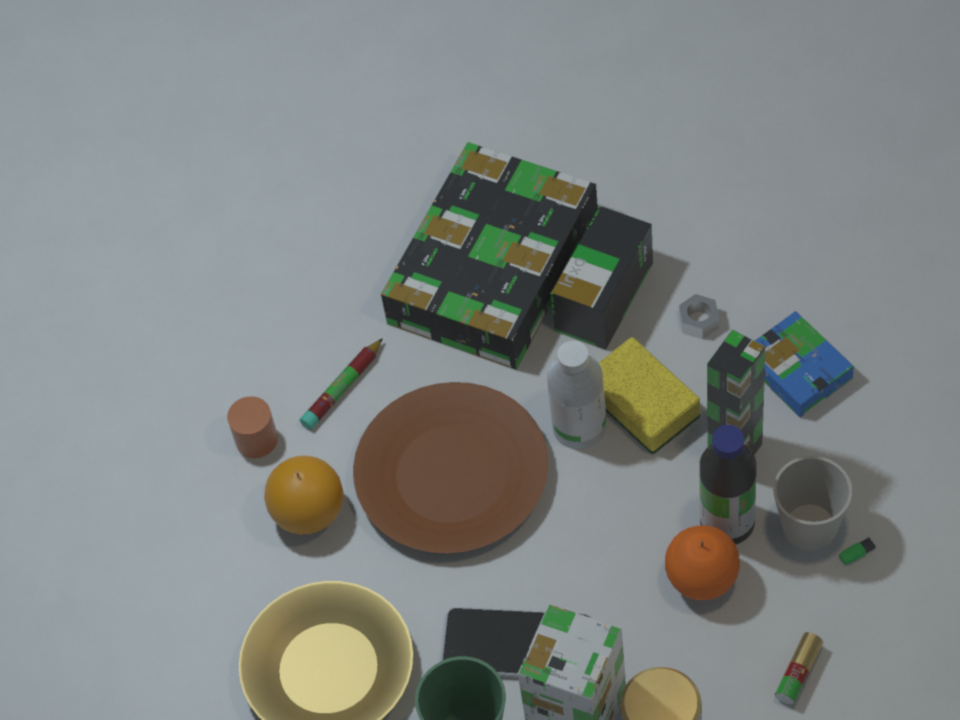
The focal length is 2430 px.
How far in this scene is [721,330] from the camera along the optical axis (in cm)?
254.2

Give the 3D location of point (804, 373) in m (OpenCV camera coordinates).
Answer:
(0.330, 0.014, 2.475)

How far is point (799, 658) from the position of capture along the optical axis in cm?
231.5

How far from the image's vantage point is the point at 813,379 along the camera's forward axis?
2.47 metres

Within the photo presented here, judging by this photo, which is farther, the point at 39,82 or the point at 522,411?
the point at 39,82

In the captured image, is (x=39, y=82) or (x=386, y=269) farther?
(x=39, y=82)

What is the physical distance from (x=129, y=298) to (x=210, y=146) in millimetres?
214

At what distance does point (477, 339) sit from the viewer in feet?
8.26

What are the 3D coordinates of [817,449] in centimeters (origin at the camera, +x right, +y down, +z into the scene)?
(34.1, 9.0, 245.7)

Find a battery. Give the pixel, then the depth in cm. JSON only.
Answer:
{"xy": [799, 668], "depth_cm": 230.9}

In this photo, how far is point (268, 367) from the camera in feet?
8.41

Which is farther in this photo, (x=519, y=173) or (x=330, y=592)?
(x=519, y=173)

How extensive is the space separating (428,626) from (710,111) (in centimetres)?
69.0

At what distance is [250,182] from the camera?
269.5cm

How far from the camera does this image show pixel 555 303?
2.51 metres

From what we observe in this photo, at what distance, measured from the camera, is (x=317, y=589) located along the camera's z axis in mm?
2396

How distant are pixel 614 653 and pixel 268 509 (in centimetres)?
44.1

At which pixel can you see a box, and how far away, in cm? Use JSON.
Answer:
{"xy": [802, 364], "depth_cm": 248.1}

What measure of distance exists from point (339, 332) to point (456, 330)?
13.7 centimetres
